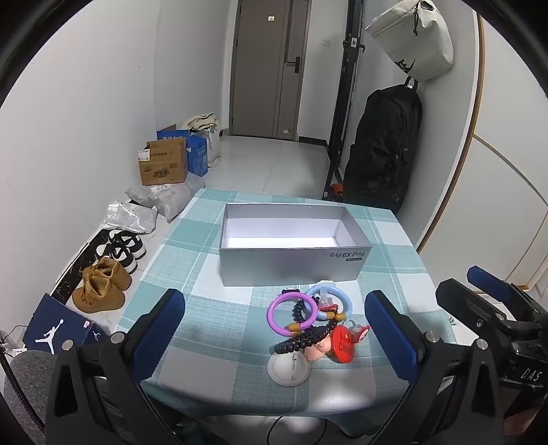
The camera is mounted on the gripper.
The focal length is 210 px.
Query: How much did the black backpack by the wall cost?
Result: Can't tell from the photo.
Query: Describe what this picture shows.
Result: A table with a striped cloth holds an open grey bin and a pile of small items including colored rings, with shoes, boxes, bags and a door in the room behind it and black gripper parts at the edges.
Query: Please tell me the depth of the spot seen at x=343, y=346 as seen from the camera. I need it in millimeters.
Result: 178
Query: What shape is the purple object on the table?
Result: A round ring.
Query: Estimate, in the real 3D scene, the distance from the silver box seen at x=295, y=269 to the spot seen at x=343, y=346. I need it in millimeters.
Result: 104
